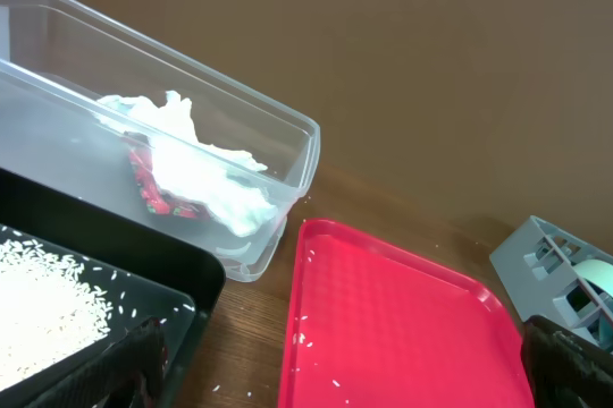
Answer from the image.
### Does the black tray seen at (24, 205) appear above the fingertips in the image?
Yes

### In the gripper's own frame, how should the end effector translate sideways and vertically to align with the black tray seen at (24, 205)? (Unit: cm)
Left 22.5 centimeters; down 4.0 centimeters

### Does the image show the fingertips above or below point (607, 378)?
Above

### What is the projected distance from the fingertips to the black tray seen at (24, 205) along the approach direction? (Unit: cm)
15.7 centimeters

